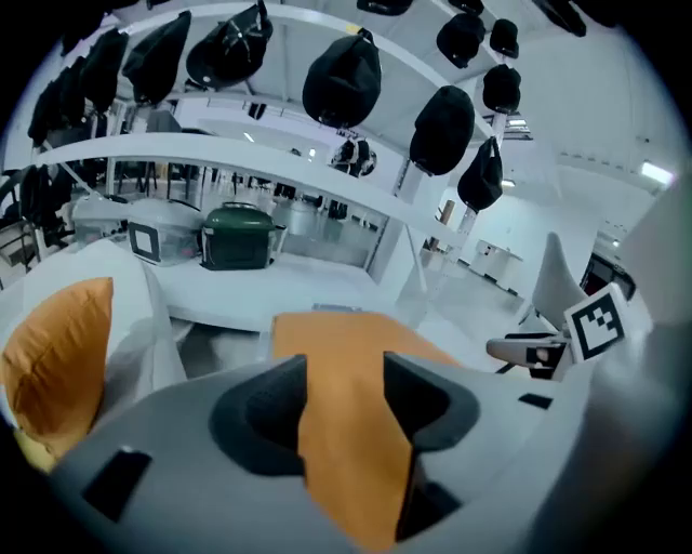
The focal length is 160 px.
depth reading for the green pot seen at (239, 237) ... 56.2 cm
more distant: the spot at (465, 199) or the spot at (244, 149) ... The spot at (465, 199)
camera range to the spot at (376, 132) ... 71.6 cm
the spot at (383, 281) minus the spot at (300, 306) depth ... 49.3 cm
d(the green pot seen at (239, 237), the spot at (300, 306)) ... 36.2 cm
